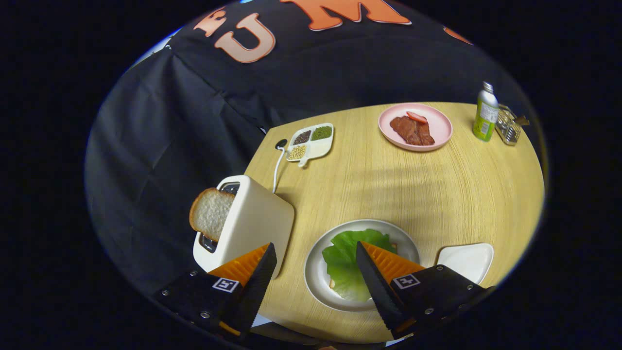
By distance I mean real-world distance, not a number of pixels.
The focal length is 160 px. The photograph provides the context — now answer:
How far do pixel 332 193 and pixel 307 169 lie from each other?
0.401 feet

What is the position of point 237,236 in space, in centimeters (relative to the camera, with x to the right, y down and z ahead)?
(-11.8, 9.6, 20.7)

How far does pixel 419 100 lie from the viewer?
1.462 feet

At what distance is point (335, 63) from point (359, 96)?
192 millimetres

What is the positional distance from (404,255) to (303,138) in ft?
1.568

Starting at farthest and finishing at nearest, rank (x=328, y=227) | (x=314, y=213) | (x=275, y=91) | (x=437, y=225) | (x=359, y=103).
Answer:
(x=275, y=91) > (x=359, y=103) > (x=314, y=213) > (x=328, y=227) > (x=437, y=225)

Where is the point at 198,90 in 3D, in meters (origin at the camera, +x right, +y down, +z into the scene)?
(-0.706, -0.626, 0.599)

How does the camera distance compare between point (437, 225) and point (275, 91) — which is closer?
point (437, 225)

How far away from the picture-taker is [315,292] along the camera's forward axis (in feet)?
0.679

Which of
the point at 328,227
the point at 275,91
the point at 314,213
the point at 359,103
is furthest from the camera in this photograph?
the point at 275,91

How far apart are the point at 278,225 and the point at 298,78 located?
2.243 feet

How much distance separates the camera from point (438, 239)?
19.9 cm

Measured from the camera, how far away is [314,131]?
0.518 meters

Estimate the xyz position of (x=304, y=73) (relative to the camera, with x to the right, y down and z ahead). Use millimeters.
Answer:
(-47, -527, 530)

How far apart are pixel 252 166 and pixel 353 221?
18.77 inches

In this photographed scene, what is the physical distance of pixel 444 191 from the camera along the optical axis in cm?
23.8

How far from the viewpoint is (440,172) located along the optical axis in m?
0.262

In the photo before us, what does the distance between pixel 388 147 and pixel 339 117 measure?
0.266 m

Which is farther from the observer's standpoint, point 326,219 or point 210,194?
point 326,219

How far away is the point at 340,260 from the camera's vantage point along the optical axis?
236 millimetres

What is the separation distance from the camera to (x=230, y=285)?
0.200 ft

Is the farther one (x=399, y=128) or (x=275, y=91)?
(x=275, y=91)

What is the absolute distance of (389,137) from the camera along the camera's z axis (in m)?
0.347
